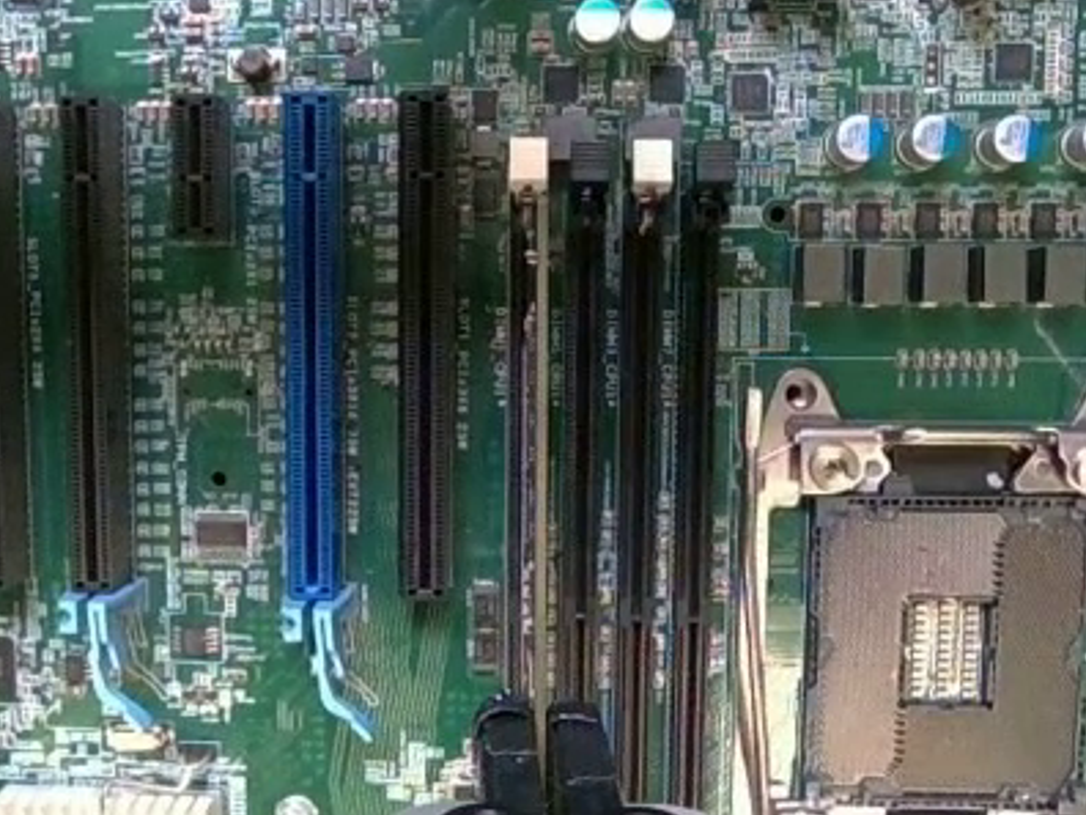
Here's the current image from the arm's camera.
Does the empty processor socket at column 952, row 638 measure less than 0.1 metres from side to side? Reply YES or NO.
YES.

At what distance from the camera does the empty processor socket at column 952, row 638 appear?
19.7 centimetres.

